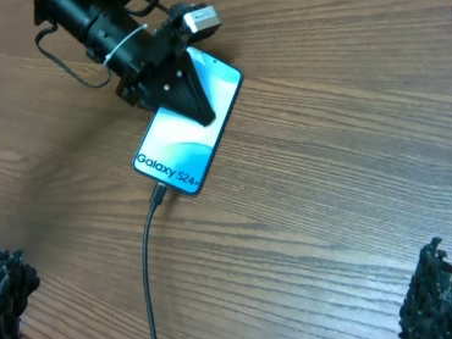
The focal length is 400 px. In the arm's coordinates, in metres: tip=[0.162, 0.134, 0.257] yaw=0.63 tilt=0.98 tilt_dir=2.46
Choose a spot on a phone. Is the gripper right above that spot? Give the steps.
Phone: pixel (177, 149)
Going straight down, the gripper lands at: (340, 327)
Gap right in the image ~ -0.146 m
Gap up in the image ~ 0.173 m
Image right, in the arm's axes = (cos(yaw), sin(yaw)) = (cos(0.63), sin(0.63)) = (0.808, 0.589)
Image up, in the arm's axes = (-sin(yaw), cos(yaw)) = (-0.589, 0.808)
Move = gap right * image right + gap up * image up = -0.146 * (0.808, 0.589) + 0.173 * (-0.589, 0.808) = (-0.220, 0.054) m
New position = tip + move = (0.162, 0.134) + (-0.220, 0.054) = (-0.058, 0.188) m
Distance to move = sqrt((-0.220)**2 + 0.054**2) = 0.227 m
Lined up (within 0.02 m)? 0.227 >= 0.02, so no
